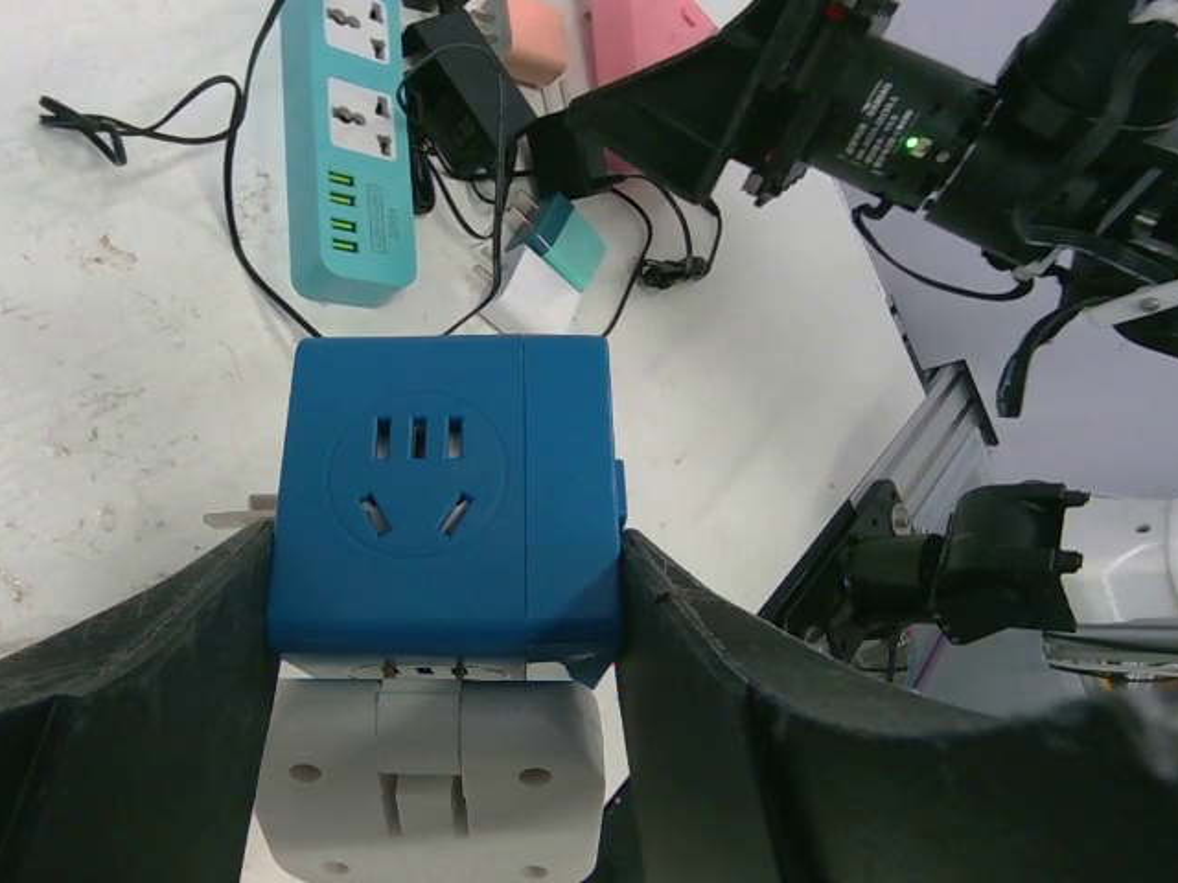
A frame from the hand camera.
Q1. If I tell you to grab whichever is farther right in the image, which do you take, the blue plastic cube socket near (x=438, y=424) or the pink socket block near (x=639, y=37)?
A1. the pink socket block

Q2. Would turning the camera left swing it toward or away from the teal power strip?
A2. toward

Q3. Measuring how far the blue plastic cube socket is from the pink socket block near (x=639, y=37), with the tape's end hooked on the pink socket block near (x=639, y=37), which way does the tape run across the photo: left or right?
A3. left

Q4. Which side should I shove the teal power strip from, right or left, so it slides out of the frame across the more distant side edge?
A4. left

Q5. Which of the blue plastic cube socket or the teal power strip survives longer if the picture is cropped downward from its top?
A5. the blue plastic cube socket

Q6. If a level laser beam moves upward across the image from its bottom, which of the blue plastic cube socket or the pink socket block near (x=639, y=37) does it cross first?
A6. the blue plastic cube socket

